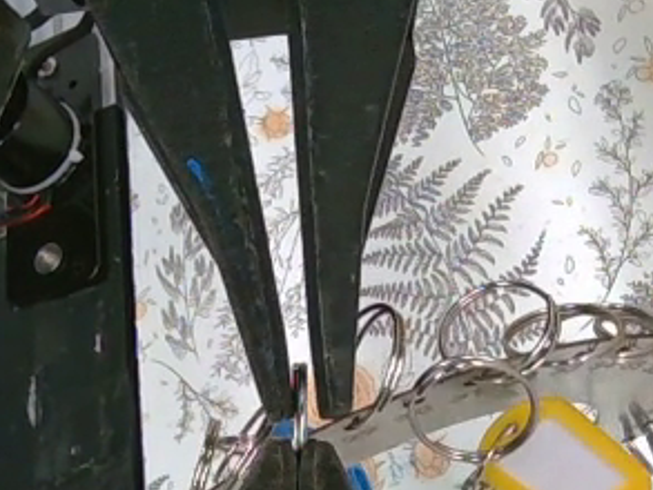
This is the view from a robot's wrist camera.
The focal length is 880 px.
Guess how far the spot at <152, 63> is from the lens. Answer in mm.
It's roughly 125 millimeters from the lens.
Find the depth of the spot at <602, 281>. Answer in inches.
Depth: 16.2 inches.
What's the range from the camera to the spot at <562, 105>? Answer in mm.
Maybe 458 millimeters.
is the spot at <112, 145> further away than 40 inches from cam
nope
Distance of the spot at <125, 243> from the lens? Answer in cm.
53.1 centimeters or so.
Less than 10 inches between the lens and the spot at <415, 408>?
yep
